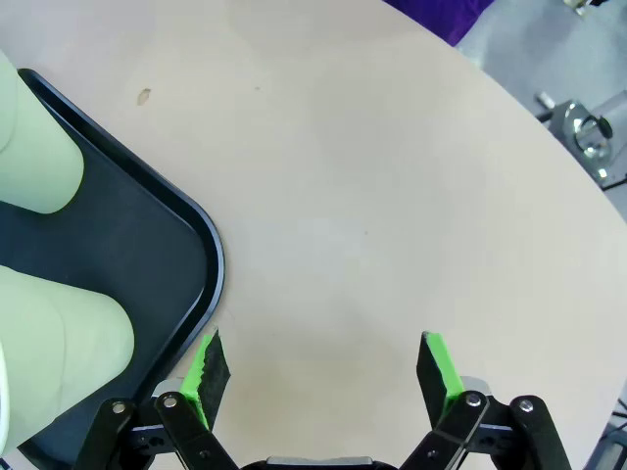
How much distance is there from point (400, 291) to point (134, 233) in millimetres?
200

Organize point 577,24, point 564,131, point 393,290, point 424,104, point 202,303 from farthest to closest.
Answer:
point 577,24 → point 564,131 → point 424,104 → point 393,290 → point 202,303

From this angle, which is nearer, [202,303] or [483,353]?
[202,303]

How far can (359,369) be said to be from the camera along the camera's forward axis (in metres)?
0.245

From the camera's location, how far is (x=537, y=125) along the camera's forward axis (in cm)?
30.1

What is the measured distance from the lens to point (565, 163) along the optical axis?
0.982 feet

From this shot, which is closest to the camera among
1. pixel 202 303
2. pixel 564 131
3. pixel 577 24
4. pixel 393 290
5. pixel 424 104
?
pixel 202 303

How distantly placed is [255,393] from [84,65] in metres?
0.324

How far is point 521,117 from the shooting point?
0.299m

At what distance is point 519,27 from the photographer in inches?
57.54

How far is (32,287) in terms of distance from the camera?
121 mm

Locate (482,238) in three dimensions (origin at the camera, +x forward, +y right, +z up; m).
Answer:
(0.273, 0.135, 0.005)

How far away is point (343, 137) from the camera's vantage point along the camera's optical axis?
10.62 inches

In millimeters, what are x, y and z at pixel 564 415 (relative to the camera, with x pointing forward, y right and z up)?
(262, 241, -168)

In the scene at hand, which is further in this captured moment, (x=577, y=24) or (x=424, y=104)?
(x=577, y=24)

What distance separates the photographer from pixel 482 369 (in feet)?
0.843

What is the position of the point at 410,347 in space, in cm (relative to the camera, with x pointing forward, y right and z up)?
(25.2, 6.8, -7.7)

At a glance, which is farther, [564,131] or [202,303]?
[564,131]

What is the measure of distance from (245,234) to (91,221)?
0.121 metres

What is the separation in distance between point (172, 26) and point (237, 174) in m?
0.169

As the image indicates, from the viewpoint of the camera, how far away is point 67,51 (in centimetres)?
25.1

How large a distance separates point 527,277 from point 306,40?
28.5cm

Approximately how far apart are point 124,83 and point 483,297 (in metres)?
0.351
